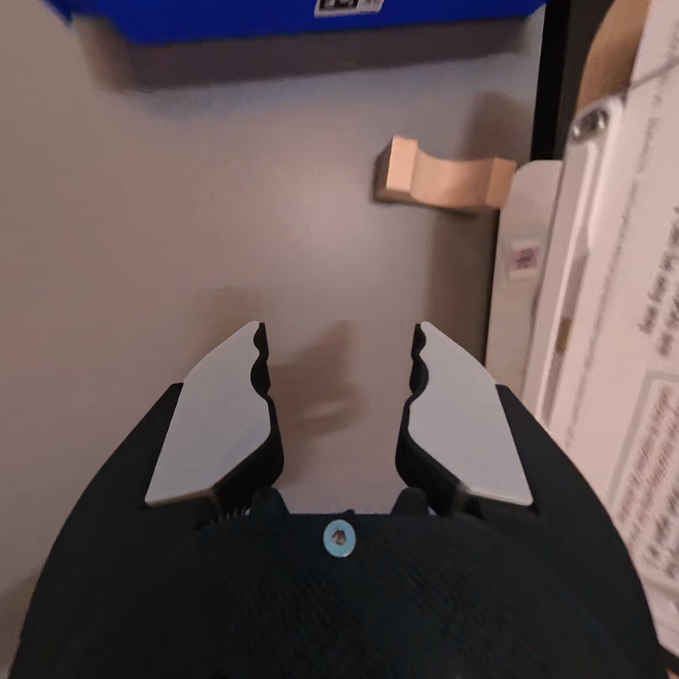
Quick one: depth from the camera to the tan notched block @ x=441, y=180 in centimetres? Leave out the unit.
21.1
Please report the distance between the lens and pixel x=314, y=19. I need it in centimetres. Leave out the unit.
16.9
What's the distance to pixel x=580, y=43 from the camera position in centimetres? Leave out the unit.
20.9
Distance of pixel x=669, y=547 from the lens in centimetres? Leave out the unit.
13.4
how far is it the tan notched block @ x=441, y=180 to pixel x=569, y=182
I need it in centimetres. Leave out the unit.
9.9
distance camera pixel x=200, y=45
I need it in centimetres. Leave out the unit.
17.5
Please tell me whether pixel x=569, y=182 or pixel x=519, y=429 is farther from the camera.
pixel x=569, y=182
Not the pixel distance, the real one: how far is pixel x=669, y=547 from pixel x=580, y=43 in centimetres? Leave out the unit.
32.5
